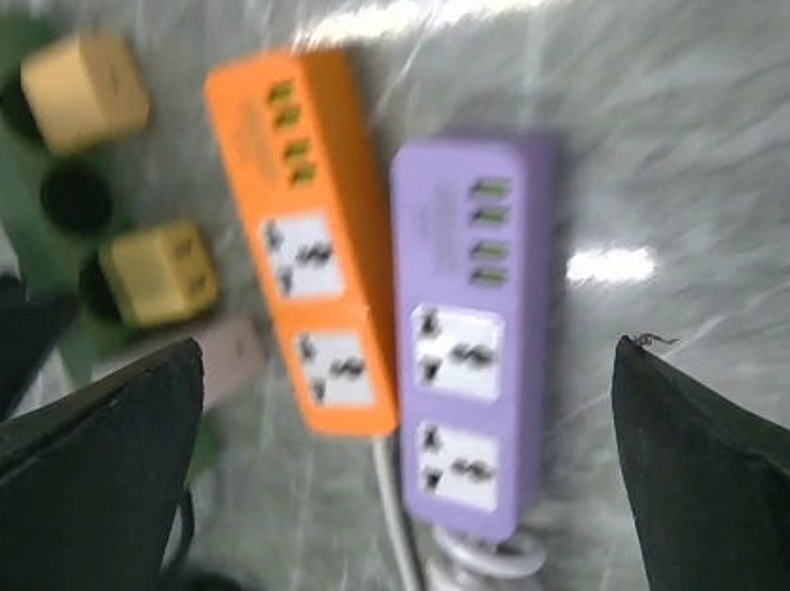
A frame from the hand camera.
How far from the camera would you say the purple power strip located at (472,194) is?
roughly 10.0in
teleop here, will the purple power strip located at (472,194) fit between the pads at 4.4in open?
yes
